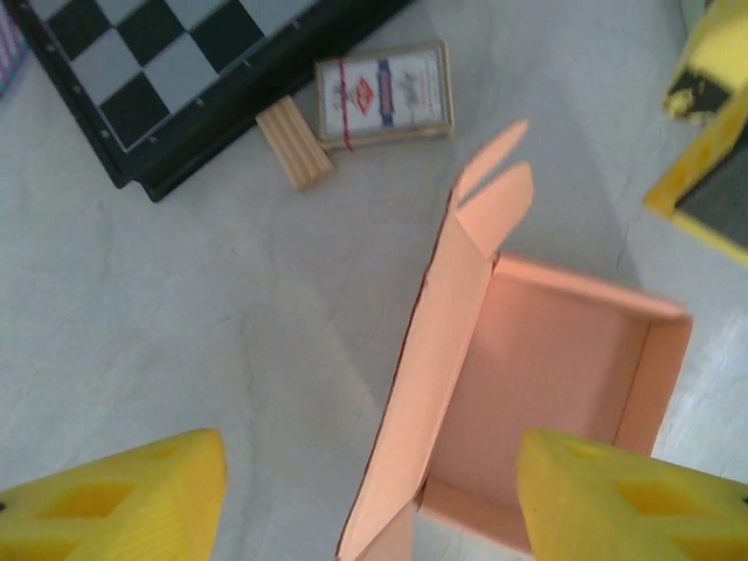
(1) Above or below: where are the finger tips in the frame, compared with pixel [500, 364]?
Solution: below
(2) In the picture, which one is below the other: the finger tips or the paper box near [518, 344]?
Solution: the finger tips
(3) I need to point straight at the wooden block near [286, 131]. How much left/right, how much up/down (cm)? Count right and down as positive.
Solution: [-6, -3]
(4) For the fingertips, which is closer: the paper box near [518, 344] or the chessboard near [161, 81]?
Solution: paper box
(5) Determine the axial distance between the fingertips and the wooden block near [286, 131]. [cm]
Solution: 26
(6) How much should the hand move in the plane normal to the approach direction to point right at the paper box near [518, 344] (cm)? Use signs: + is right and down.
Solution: [10, 9]
